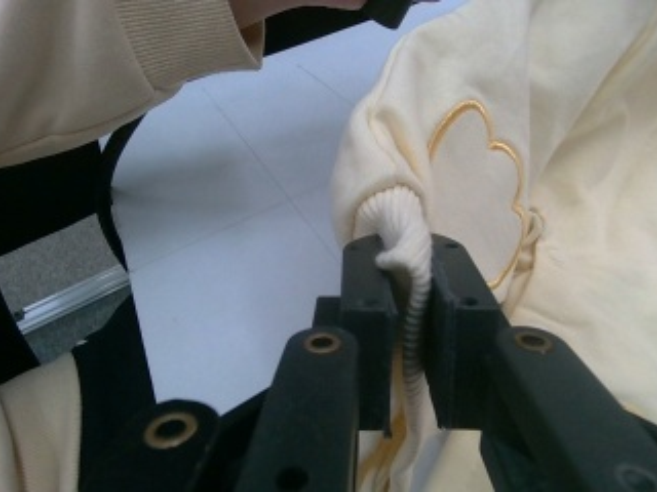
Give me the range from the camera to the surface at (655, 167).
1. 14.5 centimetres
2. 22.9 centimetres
2
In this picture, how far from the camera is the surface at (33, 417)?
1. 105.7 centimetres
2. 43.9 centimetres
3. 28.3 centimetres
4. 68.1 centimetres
3
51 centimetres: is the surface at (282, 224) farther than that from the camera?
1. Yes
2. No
2
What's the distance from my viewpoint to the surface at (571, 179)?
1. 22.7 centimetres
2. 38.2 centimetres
1
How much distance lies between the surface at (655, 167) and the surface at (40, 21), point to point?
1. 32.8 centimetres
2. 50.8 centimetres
1
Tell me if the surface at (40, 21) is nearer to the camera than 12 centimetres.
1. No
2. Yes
1
